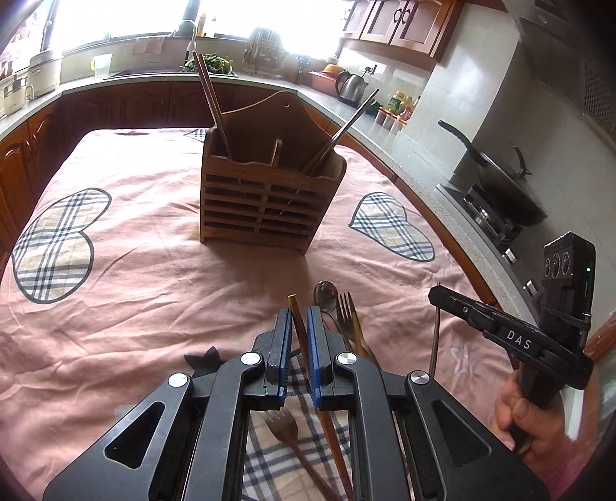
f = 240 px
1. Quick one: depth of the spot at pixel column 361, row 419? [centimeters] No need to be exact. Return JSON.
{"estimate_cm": 5}
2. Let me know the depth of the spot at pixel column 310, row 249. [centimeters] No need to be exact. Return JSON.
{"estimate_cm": 33}
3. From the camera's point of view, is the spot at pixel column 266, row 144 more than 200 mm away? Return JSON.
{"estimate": true}
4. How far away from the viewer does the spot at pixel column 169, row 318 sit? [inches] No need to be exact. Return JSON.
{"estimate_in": 8}
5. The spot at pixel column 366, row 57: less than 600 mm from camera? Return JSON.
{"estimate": false}
